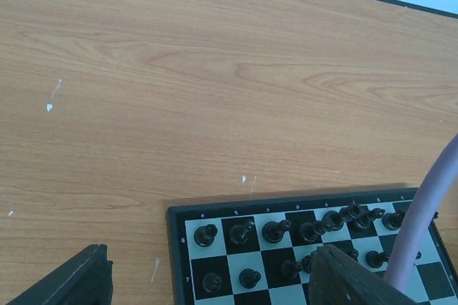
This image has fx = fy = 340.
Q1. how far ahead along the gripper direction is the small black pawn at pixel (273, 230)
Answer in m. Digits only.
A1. 0.164

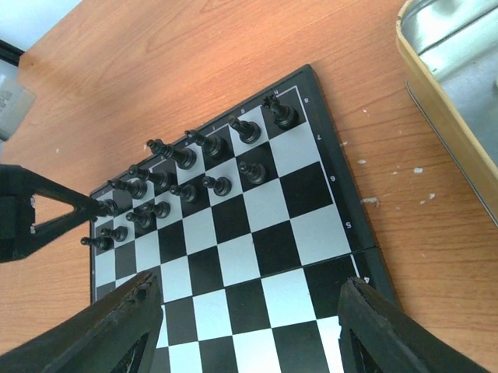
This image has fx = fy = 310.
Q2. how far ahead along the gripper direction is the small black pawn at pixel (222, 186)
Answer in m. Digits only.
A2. 0.138

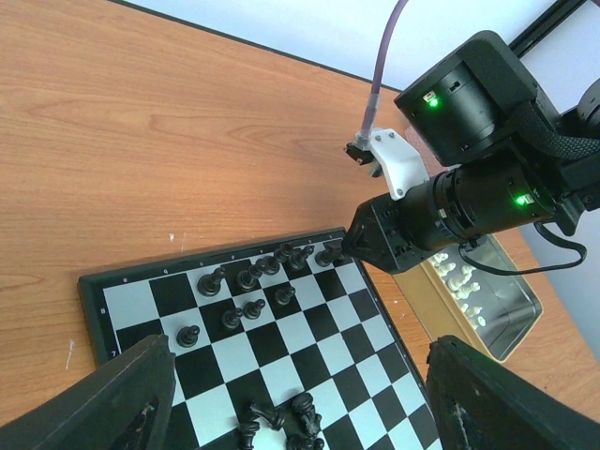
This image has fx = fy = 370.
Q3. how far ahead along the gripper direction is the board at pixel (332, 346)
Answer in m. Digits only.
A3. 0.194

